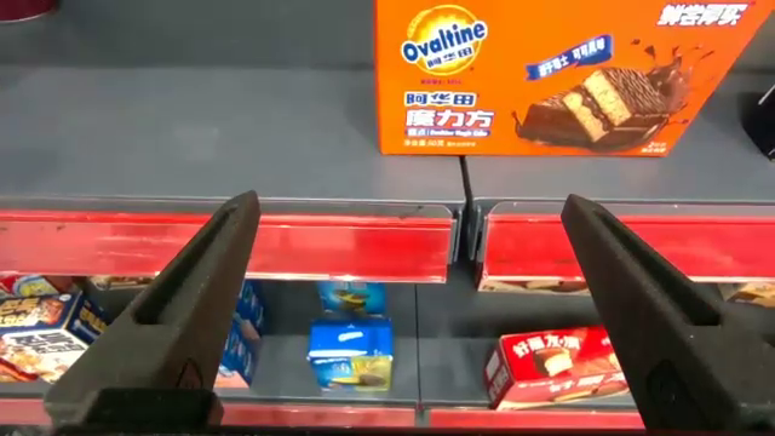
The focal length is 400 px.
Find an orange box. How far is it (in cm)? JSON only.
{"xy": [515, 78], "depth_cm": 20.2}
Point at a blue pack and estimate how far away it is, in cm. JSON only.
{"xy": [351, 344], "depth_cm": 47.5}
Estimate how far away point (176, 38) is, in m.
0.342
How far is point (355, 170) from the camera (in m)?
0.238
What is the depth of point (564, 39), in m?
0.186
